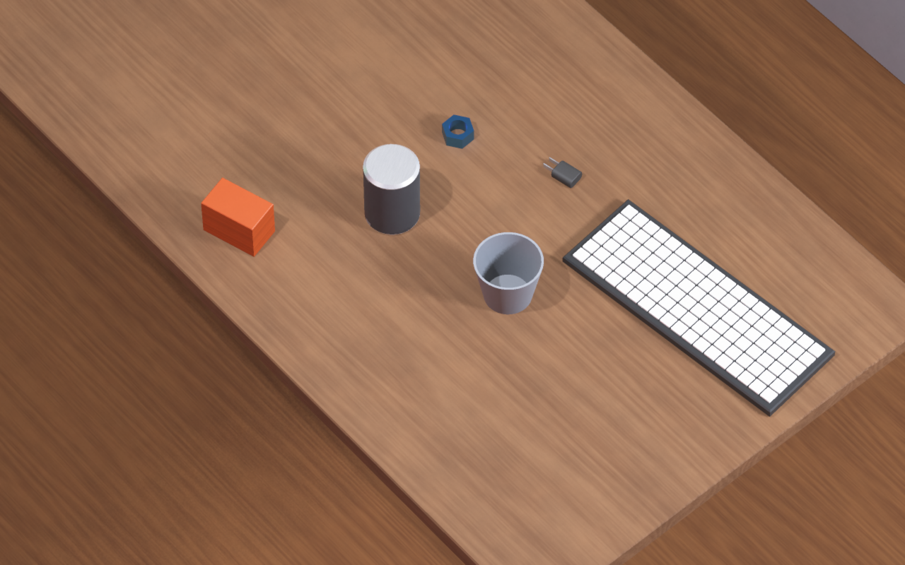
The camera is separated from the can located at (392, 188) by 517 cm.
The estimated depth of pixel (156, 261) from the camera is 623 cm.
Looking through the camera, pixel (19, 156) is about 634 cm away.
